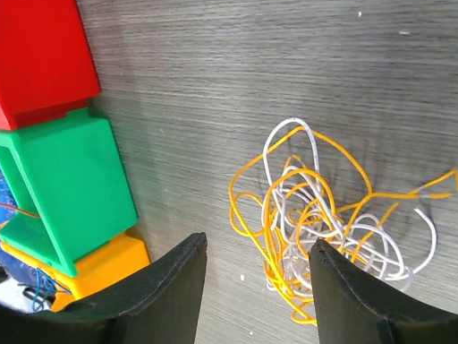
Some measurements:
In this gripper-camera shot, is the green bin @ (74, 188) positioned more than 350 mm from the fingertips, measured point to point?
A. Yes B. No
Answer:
B
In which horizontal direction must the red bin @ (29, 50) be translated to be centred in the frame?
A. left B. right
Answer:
B
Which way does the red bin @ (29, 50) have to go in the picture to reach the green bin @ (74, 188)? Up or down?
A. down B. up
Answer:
A
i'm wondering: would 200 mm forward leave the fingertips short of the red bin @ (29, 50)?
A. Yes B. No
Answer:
B
